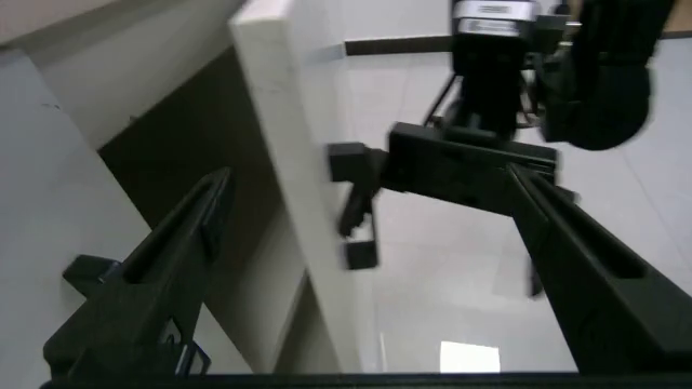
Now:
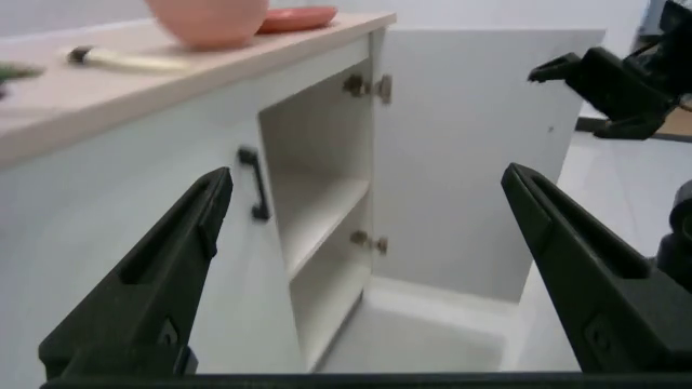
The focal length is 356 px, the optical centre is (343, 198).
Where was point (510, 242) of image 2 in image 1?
hidden
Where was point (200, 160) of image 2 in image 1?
out of view
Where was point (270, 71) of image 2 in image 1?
[93, 40]
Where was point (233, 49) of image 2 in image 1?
out of view
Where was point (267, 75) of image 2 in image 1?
[85, 50]
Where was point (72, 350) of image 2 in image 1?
on the gripper
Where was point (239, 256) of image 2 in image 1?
out of view
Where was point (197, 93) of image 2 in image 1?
out of view
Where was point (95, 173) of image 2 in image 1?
out of view
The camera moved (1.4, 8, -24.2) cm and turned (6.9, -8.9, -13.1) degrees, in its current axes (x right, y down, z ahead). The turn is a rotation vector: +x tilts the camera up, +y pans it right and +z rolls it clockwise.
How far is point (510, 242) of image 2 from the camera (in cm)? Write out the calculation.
In image 1: hidden, so can't triangulate
Estimated depth ≈ 80.9 cm
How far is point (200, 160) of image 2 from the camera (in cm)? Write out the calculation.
In image 1: out of view, so can't triangulate
Estimated depth ≈ 37.8 cm
